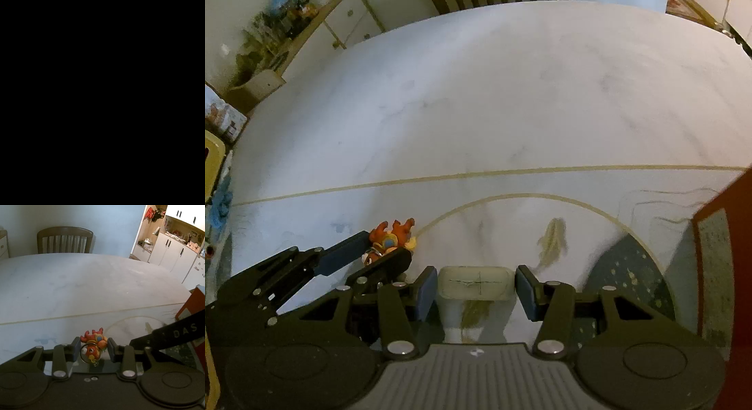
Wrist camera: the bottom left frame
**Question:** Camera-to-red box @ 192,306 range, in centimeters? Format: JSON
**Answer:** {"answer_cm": 23.1}

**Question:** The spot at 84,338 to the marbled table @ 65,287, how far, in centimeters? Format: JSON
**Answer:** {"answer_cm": 15.1}

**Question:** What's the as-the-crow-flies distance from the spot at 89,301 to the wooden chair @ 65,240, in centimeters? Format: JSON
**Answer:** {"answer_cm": 86.7}

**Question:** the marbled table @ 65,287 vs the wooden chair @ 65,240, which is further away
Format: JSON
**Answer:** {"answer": "wooden chair"}

